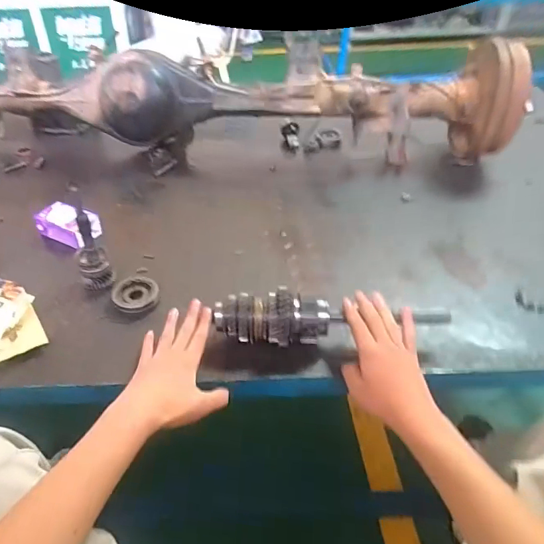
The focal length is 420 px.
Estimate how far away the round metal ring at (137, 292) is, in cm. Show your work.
Edge pixels: (110, 295), (159, 295)
Actual size ≈ 7.6 cm
Size in pixels = 159 − 110 = 49 px
Distance = focal length × actual size ÷ size in pixels = 420 × 7.6 ÷ 49 = 65.1 cm
